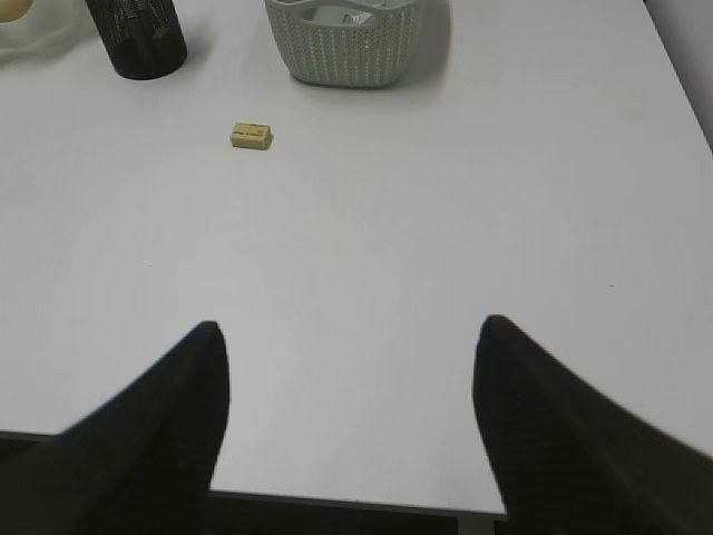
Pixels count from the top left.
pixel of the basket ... (351, 50)
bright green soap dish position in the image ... not found
